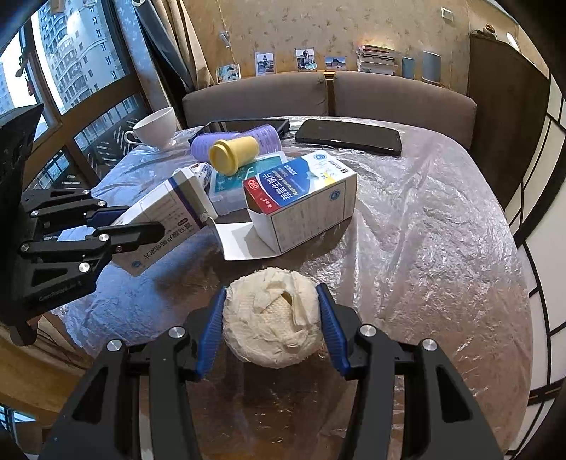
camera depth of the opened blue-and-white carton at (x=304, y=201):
15.2 cm
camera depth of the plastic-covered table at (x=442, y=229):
16.6 cm
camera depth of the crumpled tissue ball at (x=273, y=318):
10.2 cm
